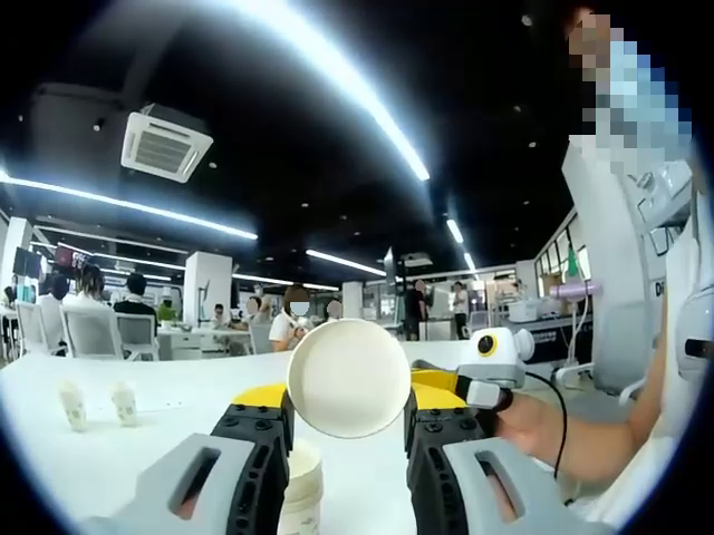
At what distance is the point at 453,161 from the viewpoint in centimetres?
246.0

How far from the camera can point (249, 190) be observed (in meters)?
3.02

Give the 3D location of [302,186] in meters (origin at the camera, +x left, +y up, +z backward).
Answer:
(0.736, 1.289, -3.078)

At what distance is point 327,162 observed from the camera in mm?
2603

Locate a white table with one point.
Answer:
(134, 457)

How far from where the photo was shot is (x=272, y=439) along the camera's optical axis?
2.55 inches

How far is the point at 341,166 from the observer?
8.834ft

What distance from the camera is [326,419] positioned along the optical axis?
0.09 meters

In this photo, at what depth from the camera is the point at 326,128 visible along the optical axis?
6.769 feet

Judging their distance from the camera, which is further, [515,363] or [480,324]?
[480,324]

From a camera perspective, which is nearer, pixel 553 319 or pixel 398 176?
pixel 553 319

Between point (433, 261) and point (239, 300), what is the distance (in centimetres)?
490.2

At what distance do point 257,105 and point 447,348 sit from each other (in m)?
2.55

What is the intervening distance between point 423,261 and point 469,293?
137.7 cm

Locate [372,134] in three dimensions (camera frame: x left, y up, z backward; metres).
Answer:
(-0.174, 1.518, -2.148)

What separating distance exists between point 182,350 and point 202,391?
2757 mm

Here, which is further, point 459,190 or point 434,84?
point 459,190

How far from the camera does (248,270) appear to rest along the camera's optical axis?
18.743ft

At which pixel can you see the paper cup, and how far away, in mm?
(347, 377), 103 mm
